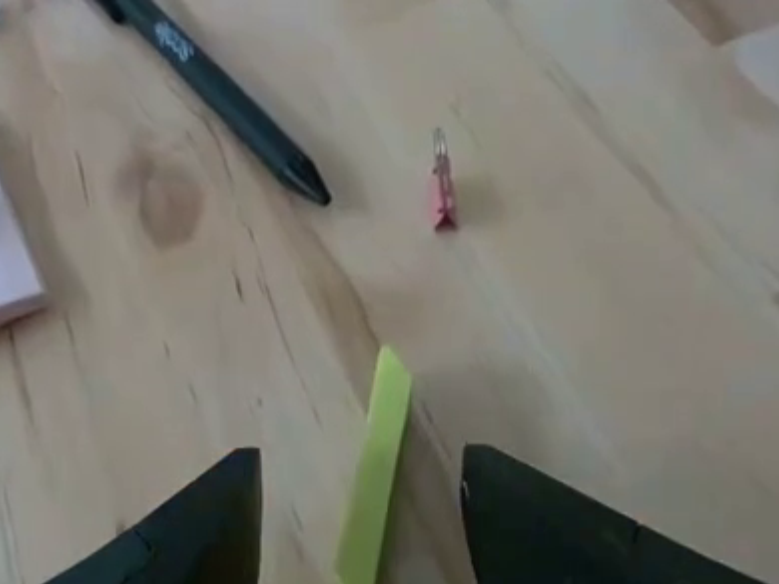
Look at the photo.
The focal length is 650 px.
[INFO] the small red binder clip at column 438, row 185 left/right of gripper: right
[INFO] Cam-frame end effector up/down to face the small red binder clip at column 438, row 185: up
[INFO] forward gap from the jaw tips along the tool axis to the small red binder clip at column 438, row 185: 0.07 m
